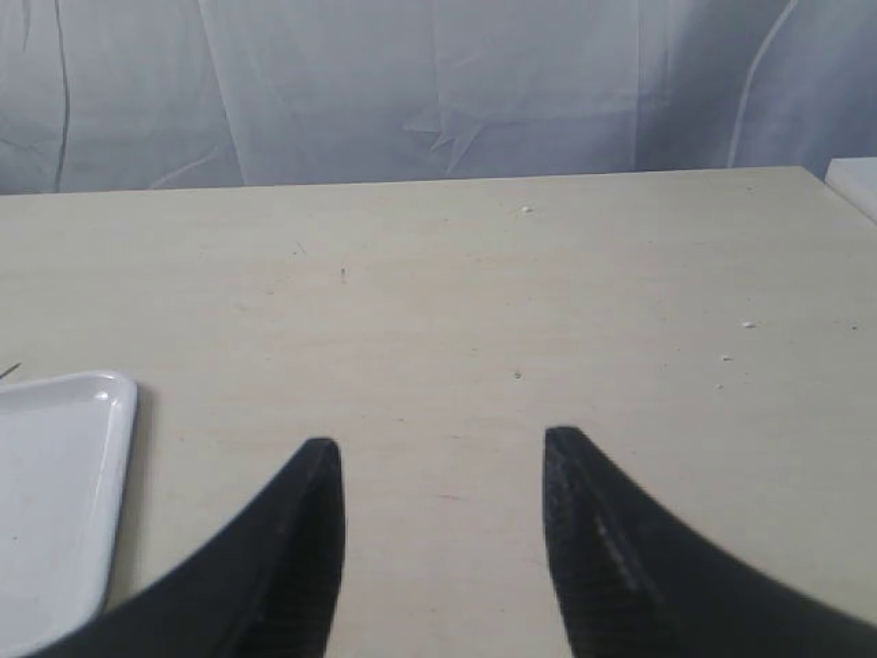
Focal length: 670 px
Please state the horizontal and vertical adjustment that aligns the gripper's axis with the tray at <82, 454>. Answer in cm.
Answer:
19.4 cm left / 13.7 cm down.
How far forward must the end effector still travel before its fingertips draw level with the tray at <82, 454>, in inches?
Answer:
~8.8 in.
